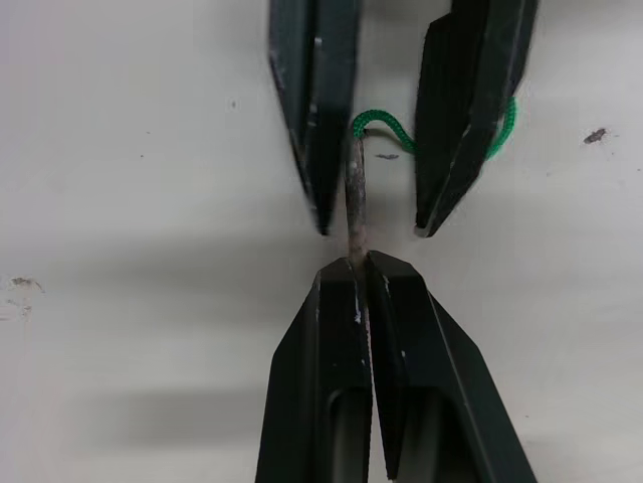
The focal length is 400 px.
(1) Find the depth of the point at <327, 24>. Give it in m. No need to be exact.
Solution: 0.07 m.
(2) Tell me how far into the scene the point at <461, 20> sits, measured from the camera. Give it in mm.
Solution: 76 mm.
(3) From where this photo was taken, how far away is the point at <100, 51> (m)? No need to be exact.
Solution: 0.10 m.
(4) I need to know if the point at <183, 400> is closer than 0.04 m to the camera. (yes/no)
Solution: No.
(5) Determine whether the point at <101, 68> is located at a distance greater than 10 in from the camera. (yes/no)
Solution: No.
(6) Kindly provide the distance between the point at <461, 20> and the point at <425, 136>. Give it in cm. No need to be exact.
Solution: 3 cm.
